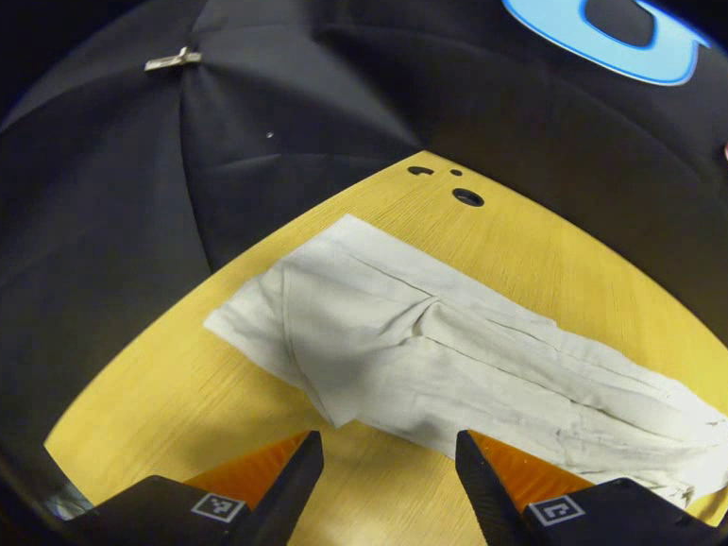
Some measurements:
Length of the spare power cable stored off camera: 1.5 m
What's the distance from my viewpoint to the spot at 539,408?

194 mm.

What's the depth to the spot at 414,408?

192 mm.

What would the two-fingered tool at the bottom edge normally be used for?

Gripping and picking things up

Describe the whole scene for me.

A crumpled off-white cloth lies across a yellow wood-look surface with a few dark holes in it. Black fabric surrounds the surface, with part of a light blue shape showing at the top right. Two dark gripper fingers with orange inner faces and small square markers reach in from the bottom.

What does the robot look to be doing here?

It seems to be getting ready to handle or fold the cloth lying on the surface.

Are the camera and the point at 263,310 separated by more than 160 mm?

Yes.

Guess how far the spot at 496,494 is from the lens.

67 mm.

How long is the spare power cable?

The spare power cable is 1.5 m long.

